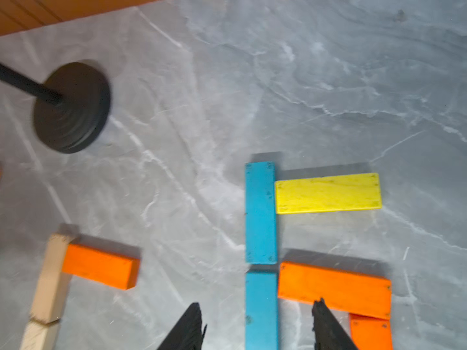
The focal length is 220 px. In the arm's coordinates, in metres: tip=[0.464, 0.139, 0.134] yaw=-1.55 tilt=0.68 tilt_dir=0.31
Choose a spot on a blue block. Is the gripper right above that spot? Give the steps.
Blue block: pixel (261, 282)
Spot straight below the gripper: (285, 273)
Error right in the image ≈ -0.021 m
Error up in the image ≈ -0.007 m
Image right, in the arm's axes = (cos(yaw), sin(yaw)) = (cos(-1.55), sin(-1.55)) = (0.021, -1.000)
Image up, in the arm's axes = (-sin(yaw), cos(yaw)) = (1.000, 0.021)
Move = error right * image right + error up * image up = -0.021 * (0.021, -1.000) + (-0.007) * (1.000, 0.021) = (-0.007, 0.021) m
Goal = tip + move = (0.464, 0.139) + (-0.007, 0.021) = (0.457, 0.160) m
Distance to move = sqrt((-0.007)^2 + 0.021^2) = 0.022 m
Lined up (within 0.02 m)? 0.022 >= 0.02, so no
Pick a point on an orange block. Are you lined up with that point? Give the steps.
Orange block: pixel (356, 293)
Spot straight below the gripper: (285, 273)
Error right in the image ≈ 0.059 m
Error up in the image ≈ -0.011 m
Image right, in the arm's axes = (cos(yaw), sin(yaw)) = (cos(-1.55), sin(-1.55)) = (0.021, -1.000)
Image up, in the arm's axes = (-sin(yaw), cos(yaw)) = (1.000, 0.021)
Move = error right * image right + error up * image up = 0.059 * (0.021, -1.000) + (-0.011) * (1.000, 0.021) = (-0.010, -0.059) m
Goal = tip + move = (0.464, 0.139) + (-0.010, -0.059) = (0.454, 0.080) m
Distance to move = sqrt((-0.010)^2 + (-0.059)^2) = 0.060 m
Lined up (within 0.02 m)? 0.060 >= 0.02, so no
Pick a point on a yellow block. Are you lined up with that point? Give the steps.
Yellow block: pixel (348, 192)
Spot straight below the gripper: (285, 273)
Error right in the image ≈ 0.056 m
Error up in the image ≈ 0.067 m
Image right, in the arm's axes = (cos(yaw), sin(yaw)) = (cos(-1.55), sin(-1.55)) = (0.021, -1.000)
Image up, in the arm's axes = (-sin(yaw), cos(yaw)) = (1.000, 0.021)
Move = error right * image right + error up * image up = 0.056 * (0.021, -1.000) + 0.067 * (1.000, 0.021) = (0.068, -0.055) m
Goal = tip + move = (0.464, 0.139) + (0.068, -0.055) = (0.532, 0.084) m
Distance to move = sqrt(0.068^2 + (-0.055)^2) = 0.087 m
Lined up (within 0.02 m)? 0.087 >= 0.02, so no
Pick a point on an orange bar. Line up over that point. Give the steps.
Orange bar: pixel (372, 337)
Spot straight below the gripper: (285, 273)
Error right in the image ≈ 0.068 m
Error up in the image ≈ -0.042 m
Image right, in the arm's axes = (cos(yaw), sin(yaw)) = (cos(-1.55), sin(-1.55)) = (0.021, -1.000)
Image up, in the arm's axes = (-sin(yaw), cos(yaw)) = (1.000, 0.021)
Move = error right * image right + error up * image up = 0.068 * (0.021, -1.000) + (-0.042) * (1.000, 0.021) = (-0.041, -0.069) m
Goal = tip + move = (0.464, 0.139) + (-0.041, -0.069) = (0.423, 0.070) m
Distance to move = sqrt((-0.041)^2 + (-0.069)^2) = 0.080 m
Lined up before moving (within 0.02 m)? 0.080 >= 0.02, so no
